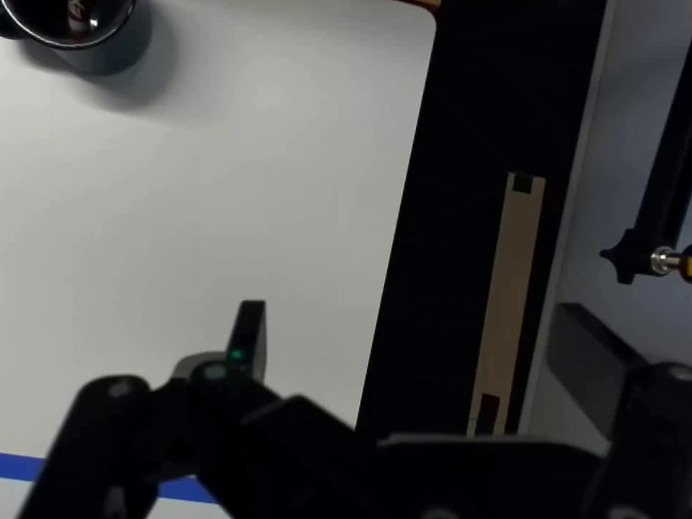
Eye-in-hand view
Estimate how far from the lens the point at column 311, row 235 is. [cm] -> 52.1 cm.
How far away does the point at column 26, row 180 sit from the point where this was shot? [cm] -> 46.7 cm.
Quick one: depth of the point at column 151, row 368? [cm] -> 50.1 cm.
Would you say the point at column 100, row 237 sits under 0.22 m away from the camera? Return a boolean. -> False
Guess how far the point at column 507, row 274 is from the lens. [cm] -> 145.3 cm.
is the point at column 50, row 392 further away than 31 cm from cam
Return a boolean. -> True
